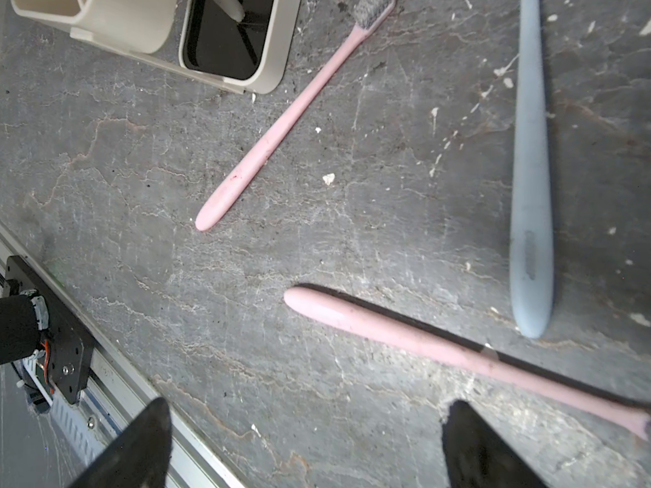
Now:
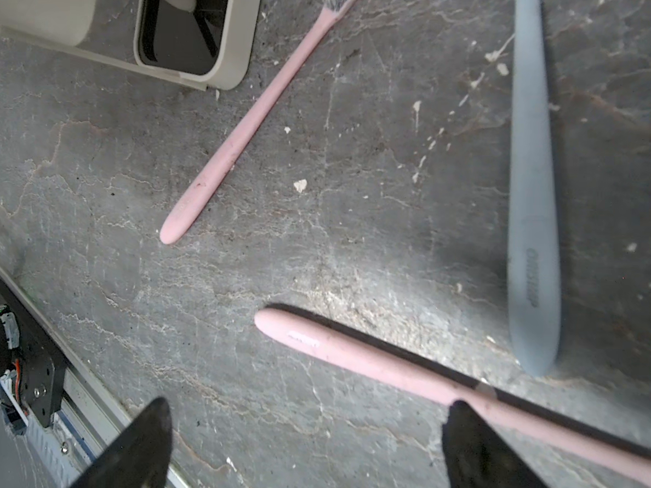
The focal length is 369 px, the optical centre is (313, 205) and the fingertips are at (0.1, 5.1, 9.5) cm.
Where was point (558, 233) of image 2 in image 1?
[552, 219]
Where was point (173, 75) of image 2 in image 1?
[217, 80]
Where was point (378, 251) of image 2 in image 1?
[397, 235]
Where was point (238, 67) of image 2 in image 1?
[275, 74]
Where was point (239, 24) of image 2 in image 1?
[279, 37]
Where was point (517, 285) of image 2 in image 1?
[517, 262]
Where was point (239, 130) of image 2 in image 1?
[274, 129]
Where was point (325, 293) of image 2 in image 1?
[348, 273]
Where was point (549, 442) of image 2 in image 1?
[542, 393]
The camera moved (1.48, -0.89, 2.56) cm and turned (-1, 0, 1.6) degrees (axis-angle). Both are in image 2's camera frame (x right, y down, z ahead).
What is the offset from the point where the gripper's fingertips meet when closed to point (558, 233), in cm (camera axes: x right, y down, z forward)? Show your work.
Same point in image 1: (552, 219)
Lens distortion: small
Corrected for the turn = (552, 219) rotated by (1, 0, -1.6) degrees = (552, 206)
Shift in y = 206 - 233 = -27 px
Pixels from centre = 206 - 205 = 1 px
Depth = (focal length * move down - pixels from centre * move ahead) / shift = (369 * (-0.89) - 1 * 2.56) / (-27) = (-328.41 - 2.56) / (-27) = -330.97 / (-27) = 12.3 cm
Right of the camera = (x - centre x) * depth / focal length = (558 - 313) * 12.3 / 369 = 8.2 cm
Down from the camera = (y - centre y) * depth / focal length = (233 - 205) * 12.3 / 369 = 0.9 cm
Offset = (right, down, depth) - fingertips = (8.2, 0.9, 12.3) - (0.1, 5.1, 9.5) = (8.1, -4.2, 2.8) cm
If I closed now, would that point be between the fingertips? no
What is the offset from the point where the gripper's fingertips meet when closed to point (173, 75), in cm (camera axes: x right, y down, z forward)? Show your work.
Same point in image 1: (217, 80)
Lens distortion: small
Corrected for the turn = (217, 80) rotated by (1, 0, -1.6) degrees = (213, 76)
Shift in x = 213 - 173 = 40 px
Pixels from centre = 213 - 313 = -100 px
Depth = (focal length * move right - pixels from centre * move ahead) / shift = (369 * 1.48 - (-100) * 2.56) / 40 = (546.12 - (-256)) / 40 = 802.12 / 40 = 20.1 cm
Right of the camera ≈ -7.6 cm
Down from the camera ≈ -6.6 cm
Offset = (right, down, depth) - fingertips = (-7.6, -6.6, 20.1) - (0.1, 5.1, 9.5) = (-7.7, -11.7, 10.6) cm
If I closed now, would that point be between the fingertips? no
